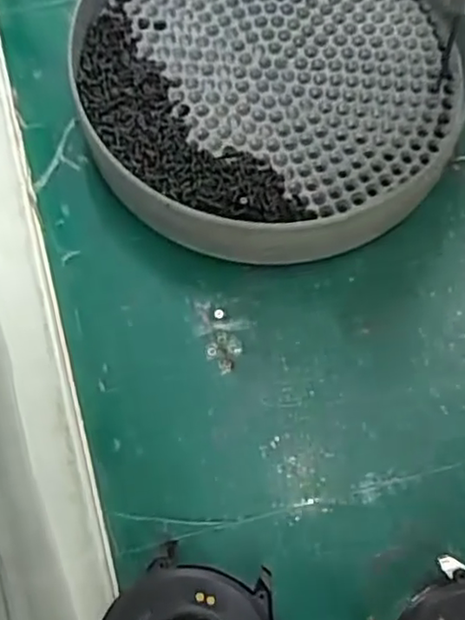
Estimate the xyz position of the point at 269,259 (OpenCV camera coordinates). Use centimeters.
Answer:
(1.1, -1.2, 19.2)

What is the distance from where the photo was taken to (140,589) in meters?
0.145

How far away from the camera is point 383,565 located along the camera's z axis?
0.499ft

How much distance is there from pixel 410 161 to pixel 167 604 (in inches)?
5.62

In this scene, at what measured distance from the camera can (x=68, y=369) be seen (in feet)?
0.605

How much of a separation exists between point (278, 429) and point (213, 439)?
1.8 centimetres

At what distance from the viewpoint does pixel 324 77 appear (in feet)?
0.705

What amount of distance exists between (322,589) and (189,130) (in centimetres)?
13.7

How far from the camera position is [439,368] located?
0.180 m

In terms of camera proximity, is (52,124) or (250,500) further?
(52,124)

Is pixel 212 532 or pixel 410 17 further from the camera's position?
pixel 410 17

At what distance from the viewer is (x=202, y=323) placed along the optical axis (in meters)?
0.188

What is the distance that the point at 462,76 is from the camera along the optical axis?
212mm

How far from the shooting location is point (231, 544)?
0.517 feet

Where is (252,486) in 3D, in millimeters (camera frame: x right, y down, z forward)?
(6, 48, 167)

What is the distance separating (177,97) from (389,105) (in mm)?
63

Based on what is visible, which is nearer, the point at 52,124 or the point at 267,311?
the point at 267,311

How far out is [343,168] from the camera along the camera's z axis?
20.0 centimetres

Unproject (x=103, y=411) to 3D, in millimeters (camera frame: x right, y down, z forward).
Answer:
(-36, 29, 177)

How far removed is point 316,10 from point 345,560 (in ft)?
0.548

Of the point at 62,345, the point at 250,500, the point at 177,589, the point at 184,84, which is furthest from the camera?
the point at 184,84

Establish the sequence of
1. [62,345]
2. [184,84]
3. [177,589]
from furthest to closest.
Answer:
1. [184,84]
2. [62,345]
3. [177,589]

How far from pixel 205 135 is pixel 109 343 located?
0.222 feet
